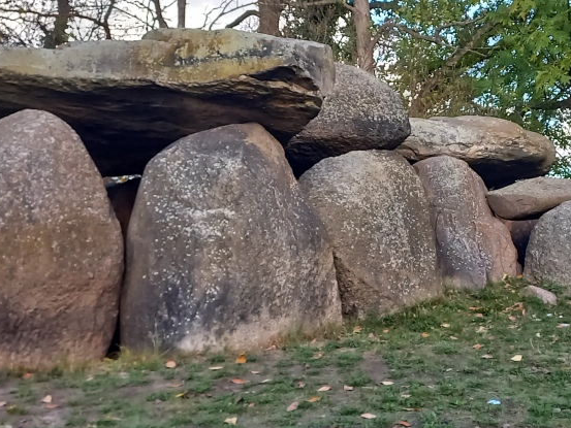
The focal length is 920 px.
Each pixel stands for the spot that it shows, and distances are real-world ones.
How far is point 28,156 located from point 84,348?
1.57 meters

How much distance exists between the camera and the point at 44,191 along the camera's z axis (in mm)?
7360

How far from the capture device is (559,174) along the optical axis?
1587cm

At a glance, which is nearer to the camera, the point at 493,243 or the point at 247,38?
the point at 247,38

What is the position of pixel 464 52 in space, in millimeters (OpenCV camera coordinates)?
(2905, -2645, 14773)

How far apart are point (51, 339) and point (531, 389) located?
3528mm

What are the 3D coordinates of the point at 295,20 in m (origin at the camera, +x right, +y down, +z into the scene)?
(0.20, -3.61, 17.19)

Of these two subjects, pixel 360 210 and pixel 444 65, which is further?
pixel 444 65

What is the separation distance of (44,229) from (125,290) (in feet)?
2.61

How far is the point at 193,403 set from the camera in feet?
18.9

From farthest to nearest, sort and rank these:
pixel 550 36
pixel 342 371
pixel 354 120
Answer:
pixel 550 36
pixel 354 120
pixel 342 371

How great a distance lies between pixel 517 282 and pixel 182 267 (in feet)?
13.7

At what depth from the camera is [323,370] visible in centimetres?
653

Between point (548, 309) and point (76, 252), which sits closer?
point (76, 252)

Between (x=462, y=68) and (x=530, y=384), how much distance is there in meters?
9.70

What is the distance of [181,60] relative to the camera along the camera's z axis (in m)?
7.77

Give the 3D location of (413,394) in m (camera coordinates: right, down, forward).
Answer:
(0.80, 1.13, 5.75)

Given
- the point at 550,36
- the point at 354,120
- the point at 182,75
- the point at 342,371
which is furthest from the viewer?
the point at 550,36

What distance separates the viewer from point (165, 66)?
774 cm

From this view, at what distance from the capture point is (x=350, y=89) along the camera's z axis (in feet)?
31.3

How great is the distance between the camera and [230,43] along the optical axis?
25.5 ft

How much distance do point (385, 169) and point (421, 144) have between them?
1.39 meters

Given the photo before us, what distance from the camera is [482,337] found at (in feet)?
25.2
